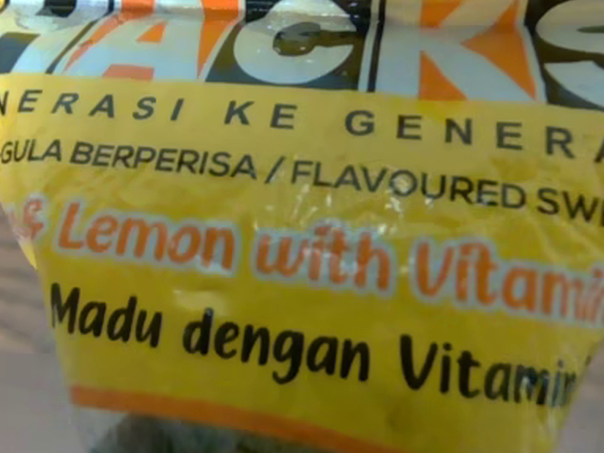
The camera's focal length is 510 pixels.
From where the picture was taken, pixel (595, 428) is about 7.9 inches away.
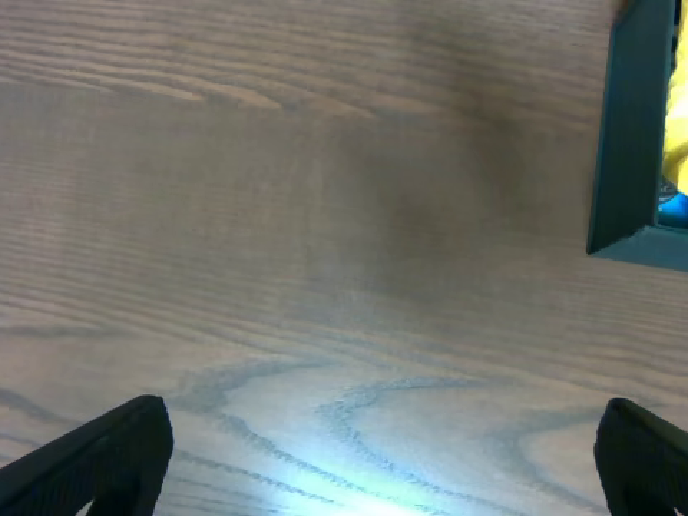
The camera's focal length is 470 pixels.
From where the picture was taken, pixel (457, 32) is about 13.8 inches away.
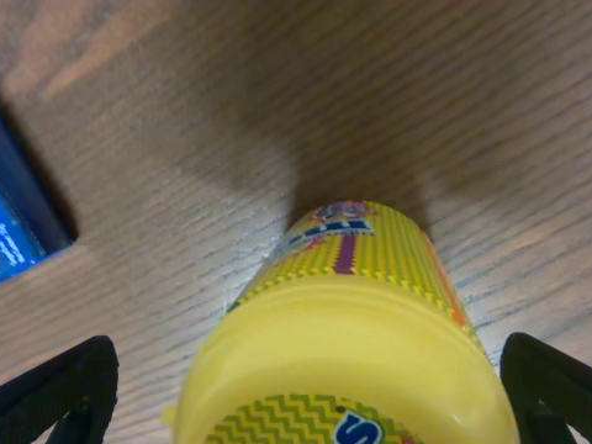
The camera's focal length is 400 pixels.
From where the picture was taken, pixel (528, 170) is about 4.9 inches away.
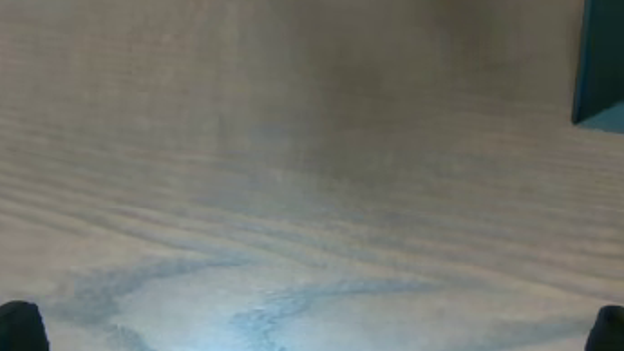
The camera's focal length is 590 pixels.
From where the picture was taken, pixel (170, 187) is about 12.7 inches away.
